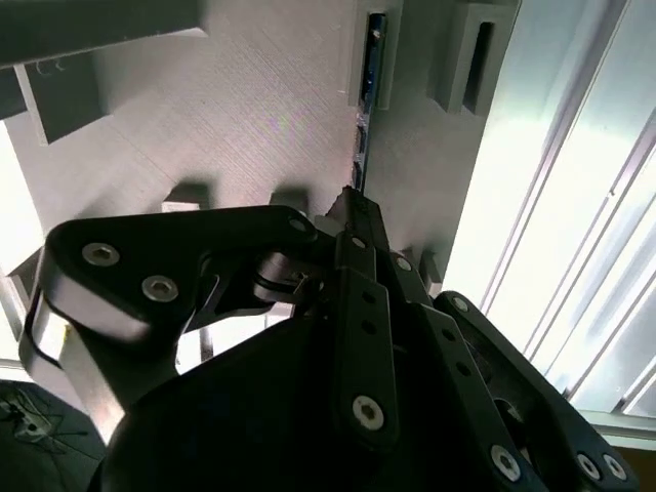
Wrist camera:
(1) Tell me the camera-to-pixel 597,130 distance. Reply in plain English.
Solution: It's about 17.4 cm away.
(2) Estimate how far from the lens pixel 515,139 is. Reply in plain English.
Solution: Roughly 17.7 cm.
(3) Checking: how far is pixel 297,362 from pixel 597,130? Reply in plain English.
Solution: 17.1 cm
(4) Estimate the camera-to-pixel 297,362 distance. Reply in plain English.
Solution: Its depth is about 7.8 cm.
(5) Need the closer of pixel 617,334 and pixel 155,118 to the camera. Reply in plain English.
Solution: Pixel 155,118 is closer.
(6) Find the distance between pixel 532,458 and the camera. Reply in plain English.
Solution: Somewhere near 8.7 cm.
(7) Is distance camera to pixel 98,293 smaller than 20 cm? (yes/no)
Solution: yes
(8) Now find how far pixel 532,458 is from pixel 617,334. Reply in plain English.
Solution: About 19.6 cm.
